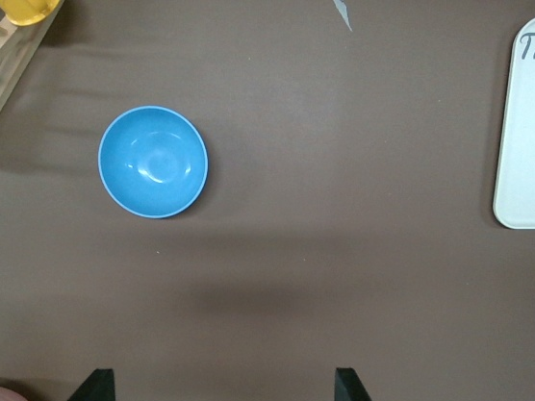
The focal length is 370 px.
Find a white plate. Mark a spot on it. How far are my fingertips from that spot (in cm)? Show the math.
Where the fingertips would meet: at (226, 375), depth ≈ 16.4 cm
White plate: at (525, 178), depth ≈ 49.5 cm
Ahead = object depth - fingertip depth = 49.5 - 16.4 = 33.1 cm
Right of the fingertips ≈ 38.0 cm
Down from the fingertips ≈ -13.8 cm
Distance = √(ahead² + right² + down²) = √(33.1² + 38.0² + (-13.8)²) = 52.2 cm
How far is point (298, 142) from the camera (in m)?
0.496
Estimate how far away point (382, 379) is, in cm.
55.5
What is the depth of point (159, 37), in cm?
47.7
